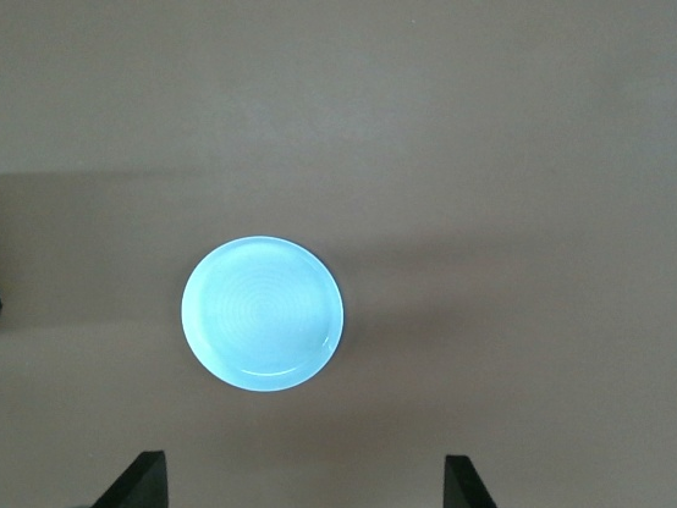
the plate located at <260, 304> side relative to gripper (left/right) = left
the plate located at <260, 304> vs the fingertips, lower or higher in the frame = higher
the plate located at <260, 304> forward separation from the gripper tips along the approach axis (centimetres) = 39.7
